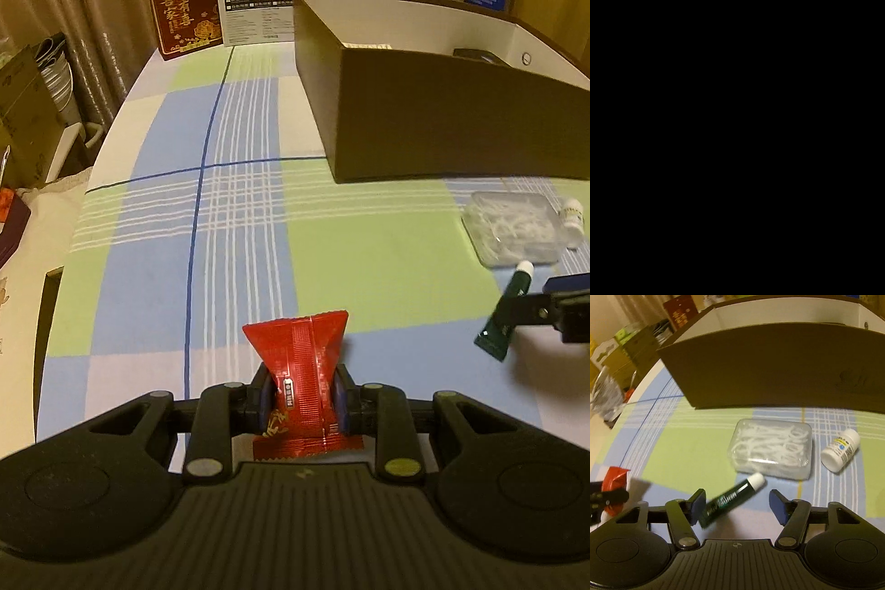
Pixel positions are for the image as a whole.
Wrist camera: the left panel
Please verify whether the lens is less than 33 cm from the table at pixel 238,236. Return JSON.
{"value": true}
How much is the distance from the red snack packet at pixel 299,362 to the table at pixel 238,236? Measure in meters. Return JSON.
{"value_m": 0.153}
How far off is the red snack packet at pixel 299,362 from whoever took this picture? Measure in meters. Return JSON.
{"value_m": 0.130}
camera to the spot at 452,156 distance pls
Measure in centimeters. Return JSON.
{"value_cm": 26.1}
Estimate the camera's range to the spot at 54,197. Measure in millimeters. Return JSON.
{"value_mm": 715}
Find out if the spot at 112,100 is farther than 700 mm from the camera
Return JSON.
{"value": true}
